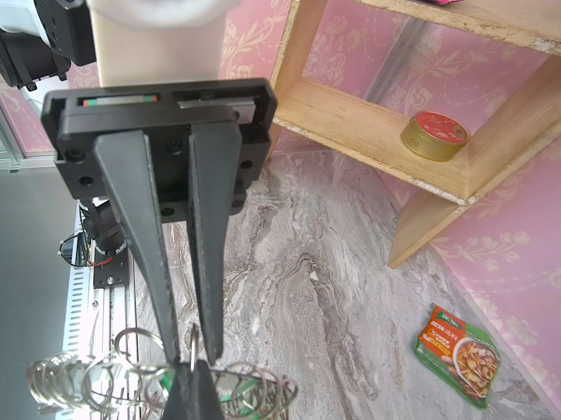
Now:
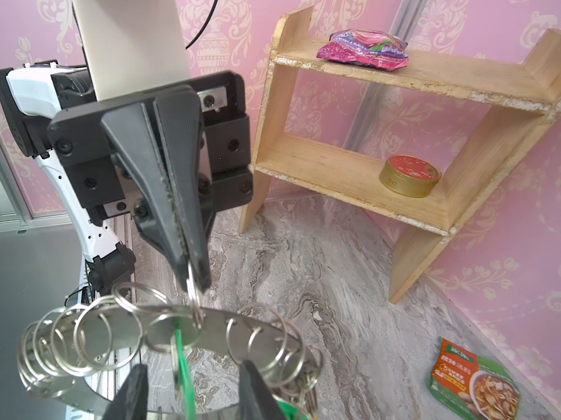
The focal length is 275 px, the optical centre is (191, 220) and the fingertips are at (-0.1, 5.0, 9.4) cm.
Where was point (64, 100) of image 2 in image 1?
[49, 22]
